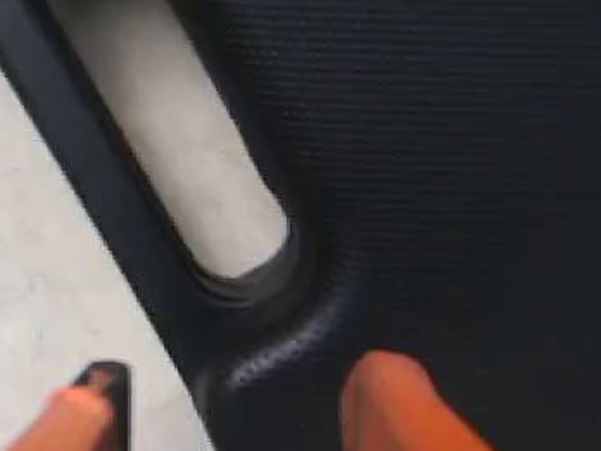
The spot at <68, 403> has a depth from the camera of 9.9 centimeters.
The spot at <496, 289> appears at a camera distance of 17.0 centimeters.
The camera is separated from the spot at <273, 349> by 17.0 centimeters.
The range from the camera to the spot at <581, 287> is 17.2 centimeters.
